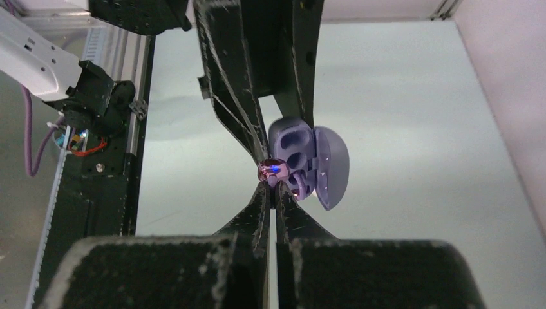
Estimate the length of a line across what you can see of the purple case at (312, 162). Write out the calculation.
Physical span ≈ 5.3 cm
Edge pixels: (269, 143), (347, 178)
Span in pixels = √((347 - 269)² + (178 - 143)²) = 85 px
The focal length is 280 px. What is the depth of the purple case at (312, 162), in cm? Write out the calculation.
Depth = focal length · physical span / span in pixels = 280 · 5.3 / 85 = 17.5 cm
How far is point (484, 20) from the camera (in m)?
0.588
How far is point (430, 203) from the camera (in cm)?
49.7
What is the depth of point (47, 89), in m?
0.370
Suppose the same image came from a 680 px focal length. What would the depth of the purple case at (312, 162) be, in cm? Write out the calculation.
Depth = focal length · physical span / span in pixels = 680 · 5.3 / 85 = 42.4 cm
